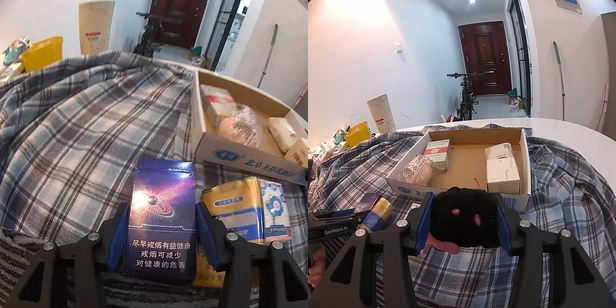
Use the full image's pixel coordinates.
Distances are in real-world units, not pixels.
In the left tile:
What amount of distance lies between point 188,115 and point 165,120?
39 mm

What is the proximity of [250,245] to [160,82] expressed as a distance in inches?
11.32

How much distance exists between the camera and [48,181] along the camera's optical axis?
13.3cm

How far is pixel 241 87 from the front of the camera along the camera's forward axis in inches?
10.24

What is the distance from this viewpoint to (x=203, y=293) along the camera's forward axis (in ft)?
0.282

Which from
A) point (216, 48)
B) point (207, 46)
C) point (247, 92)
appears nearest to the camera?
point (247, 92)

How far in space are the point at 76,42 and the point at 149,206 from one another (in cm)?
113.2

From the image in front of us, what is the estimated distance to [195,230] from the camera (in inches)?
3.96

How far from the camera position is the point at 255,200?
0.401ft

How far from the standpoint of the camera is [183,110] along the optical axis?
235 millimetres

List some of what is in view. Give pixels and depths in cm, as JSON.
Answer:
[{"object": "pink flowered packet", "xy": [275, 212], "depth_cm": 11.8}, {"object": "soft plaid cloth", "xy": [72, 145], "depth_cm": 16.6}, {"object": "yellow pack", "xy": [235, 210], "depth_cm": 11.9}, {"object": "glossy purple cigarette pack", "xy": [163, 212], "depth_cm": 10.8}]

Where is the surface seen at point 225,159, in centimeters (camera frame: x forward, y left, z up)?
(16.5, -8.0, -0.6)

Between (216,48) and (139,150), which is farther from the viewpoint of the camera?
(216,48)

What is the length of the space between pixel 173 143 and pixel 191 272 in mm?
139

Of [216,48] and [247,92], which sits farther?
[216,48]

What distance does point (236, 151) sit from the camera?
0.151 metres

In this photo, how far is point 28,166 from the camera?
13.1 centimetres

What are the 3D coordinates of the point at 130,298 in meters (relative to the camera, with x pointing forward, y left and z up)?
(0.066, 0.016, -0.087)
